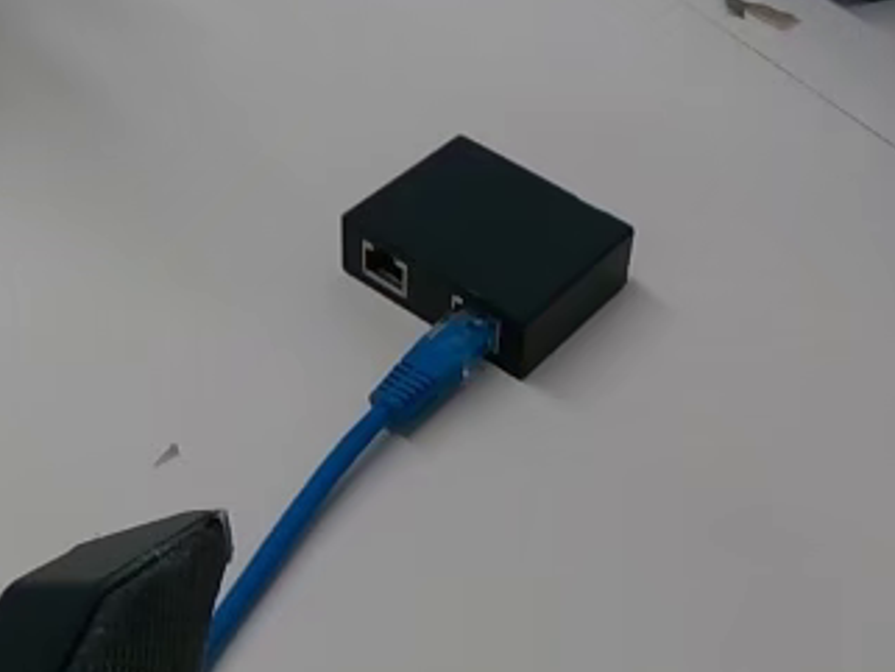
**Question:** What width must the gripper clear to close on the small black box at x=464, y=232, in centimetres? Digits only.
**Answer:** 5.8

